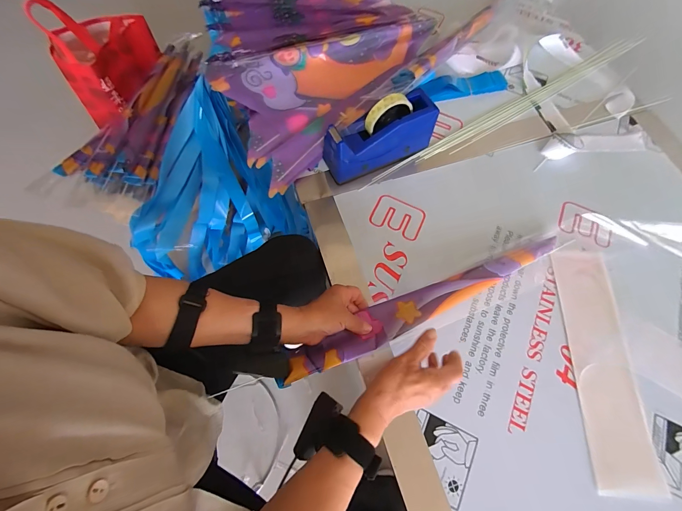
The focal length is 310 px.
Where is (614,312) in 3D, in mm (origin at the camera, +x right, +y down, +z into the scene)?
(428, 89, 493)

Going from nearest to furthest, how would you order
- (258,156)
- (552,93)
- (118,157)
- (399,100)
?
1. (399,100)
2. (258,156)
3. (552,93)
4. (118,157)

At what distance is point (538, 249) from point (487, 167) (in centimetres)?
19.1

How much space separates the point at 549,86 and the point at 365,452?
82.1 cm

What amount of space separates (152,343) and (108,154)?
0.676 metres

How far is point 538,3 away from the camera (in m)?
0.830

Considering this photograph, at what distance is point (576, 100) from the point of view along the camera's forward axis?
687 mm

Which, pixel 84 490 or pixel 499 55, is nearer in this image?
pixel 84 490

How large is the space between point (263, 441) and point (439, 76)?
3.228 feet

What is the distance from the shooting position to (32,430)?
174 mm

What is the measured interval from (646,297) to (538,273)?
0.586 feet

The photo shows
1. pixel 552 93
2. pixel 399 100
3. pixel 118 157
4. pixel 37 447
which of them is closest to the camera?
pixel 37 447

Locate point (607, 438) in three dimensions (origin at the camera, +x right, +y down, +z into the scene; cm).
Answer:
(37.9, 26.1, 44.9)

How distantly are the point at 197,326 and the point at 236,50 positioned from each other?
66.2 cm

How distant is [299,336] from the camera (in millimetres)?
407

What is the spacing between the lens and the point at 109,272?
30.2 cm

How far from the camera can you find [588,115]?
0.672m

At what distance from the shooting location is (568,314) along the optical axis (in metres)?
0.512

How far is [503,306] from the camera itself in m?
0.515

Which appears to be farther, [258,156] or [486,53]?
[486,53]

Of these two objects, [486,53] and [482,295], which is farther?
[486,53]

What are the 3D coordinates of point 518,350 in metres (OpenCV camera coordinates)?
(0.276, 0.148, 0.490)

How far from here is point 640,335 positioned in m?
0.504
